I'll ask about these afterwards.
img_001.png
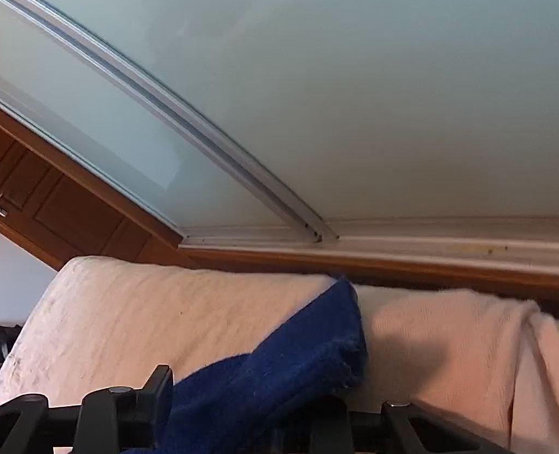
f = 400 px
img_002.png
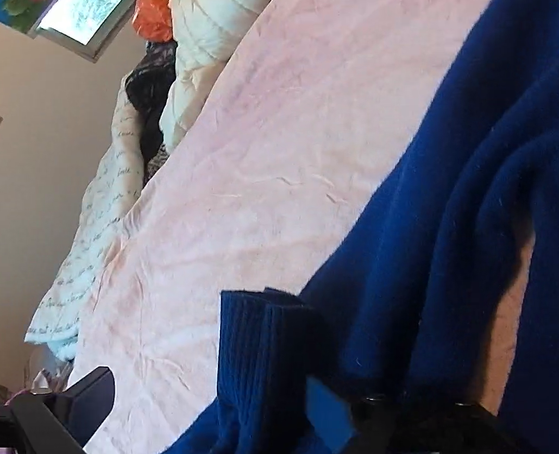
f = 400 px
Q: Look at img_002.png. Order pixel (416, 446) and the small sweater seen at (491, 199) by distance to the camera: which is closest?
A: pixel (416, 446)
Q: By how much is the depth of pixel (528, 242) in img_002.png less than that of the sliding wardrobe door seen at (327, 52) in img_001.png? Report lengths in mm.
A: 344 mm
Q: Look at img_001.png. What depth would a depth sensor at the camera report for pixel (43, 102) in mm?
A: 959 mm
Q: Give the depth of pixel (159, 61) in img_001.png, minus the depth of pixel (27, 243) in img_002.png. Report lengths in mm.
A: -1123 mm
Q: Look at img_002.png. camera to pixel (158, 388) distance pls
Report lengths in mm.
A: 278 mm
